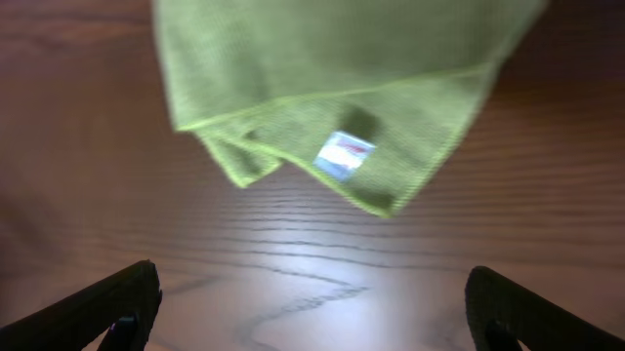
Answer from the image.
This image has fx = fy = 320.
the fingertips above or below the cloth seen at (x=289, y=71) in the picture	Below
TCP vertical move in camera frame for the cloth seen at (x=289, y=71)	Up
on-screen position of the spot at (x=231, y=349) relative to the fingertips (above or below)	Below
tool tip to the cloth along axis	3 in
